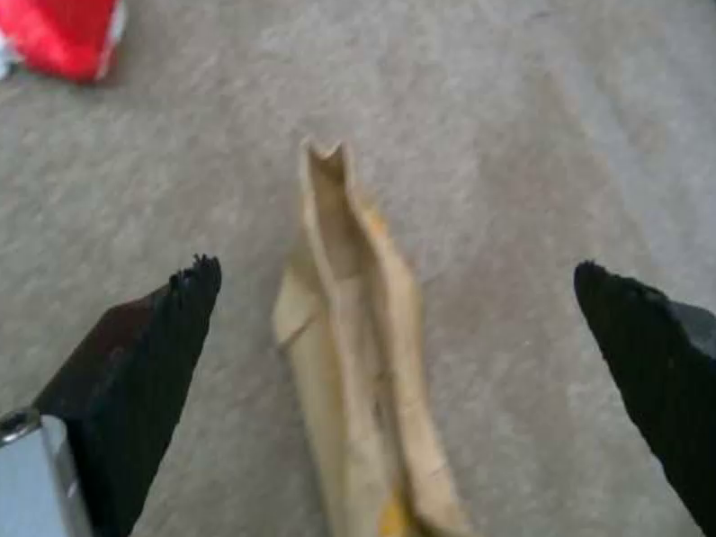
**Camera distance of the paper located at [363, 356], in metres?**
0.195 metres

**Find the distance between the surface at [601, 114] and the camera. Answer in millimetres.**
423 millimetres

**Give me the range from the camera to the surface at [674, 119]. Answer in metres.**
0.467 metres

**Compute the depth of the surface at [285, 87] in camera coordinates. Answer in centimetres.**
30.4 centimetres

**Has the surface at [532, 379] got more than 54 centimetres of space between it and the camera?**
No

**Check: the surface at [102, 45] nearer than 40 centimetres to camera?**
Yes

